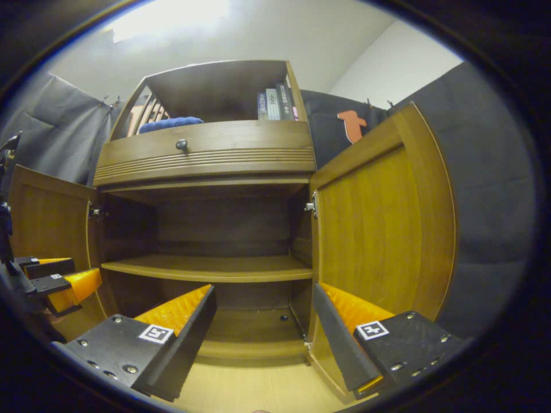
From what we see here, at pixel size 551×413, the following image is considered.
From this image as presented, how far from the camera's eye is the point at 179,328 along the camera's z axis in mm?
69

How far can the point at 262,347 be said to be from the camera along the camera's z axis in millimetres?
374

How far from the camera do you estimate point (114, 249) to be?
36.3 cm

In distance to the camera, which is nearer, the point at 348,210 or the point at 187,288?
the point at 348,210

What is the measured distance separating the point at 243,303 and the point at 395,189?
2.440ft

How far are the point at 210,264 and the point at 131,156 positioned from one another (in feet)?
1.304

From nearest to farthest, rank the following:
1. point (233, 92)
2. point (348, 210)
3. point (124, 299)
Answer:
point (348, 210) → point (124, 299) → point (233, 92)

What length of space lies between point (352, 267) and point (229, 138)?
14.19 inches

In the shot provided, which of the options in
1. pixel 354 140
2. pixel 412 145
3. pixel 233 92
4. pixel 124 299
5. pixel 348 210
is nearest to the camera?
pixel 412 145

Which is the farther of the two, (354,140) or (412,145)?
(354,140)

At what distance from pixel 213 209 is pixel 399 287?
0.681m

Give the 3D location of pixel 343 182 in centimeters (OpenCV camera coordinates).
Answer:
(10.1, -4.0, 25.5)

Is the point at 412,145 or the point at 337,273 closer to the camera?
the point at 412,145

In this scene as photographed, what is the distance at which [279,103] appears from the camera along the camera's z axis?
1.705 feet

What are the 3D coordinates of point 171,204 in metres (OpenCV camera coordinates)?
(-0.436, -0.011, 0.674)

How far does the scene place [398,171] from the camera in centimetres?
14.5

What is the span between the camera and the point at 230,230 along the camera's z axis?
2.286 feet

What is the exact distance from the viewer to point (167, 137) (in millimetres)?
343

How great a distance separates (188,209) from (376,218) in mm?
686

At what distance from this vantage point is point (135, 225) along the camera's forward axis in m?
0.494

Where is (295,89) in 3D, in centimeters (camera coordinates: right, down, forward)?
(7.0, -41.2, 45.5)

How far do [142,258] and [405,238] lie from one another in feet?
2.213

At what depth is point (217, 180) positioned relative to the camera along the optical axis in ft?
1.139
